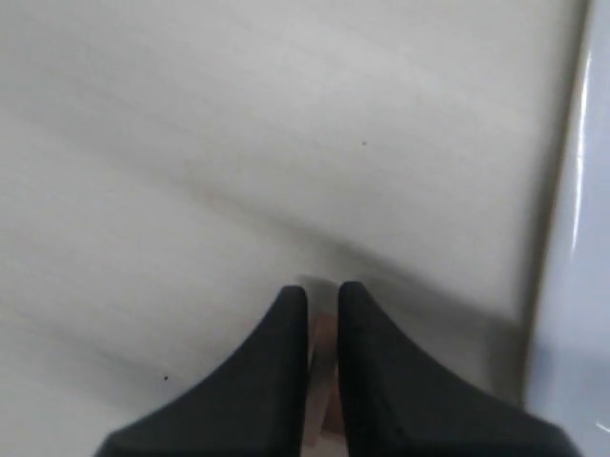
Euclidean distance the pale wooden stick at (324,344) to the spot at pixel (199,143) ... 66 millimeters
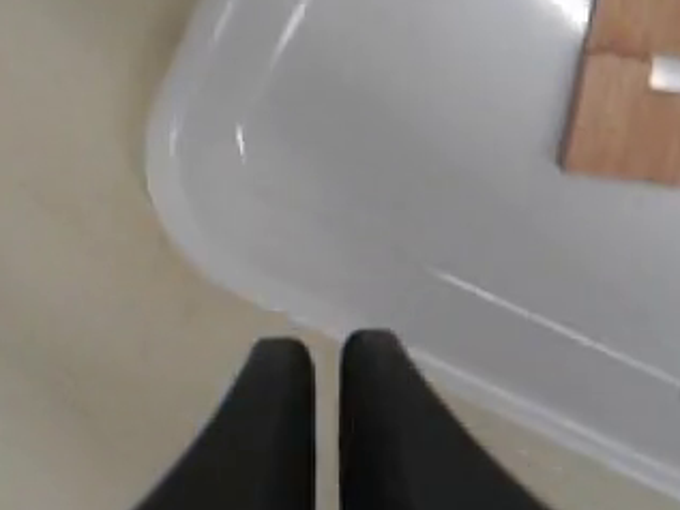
Euclidean distance the spot at pixel (374,97) to the tray at (460,213) ... 29 millimeters
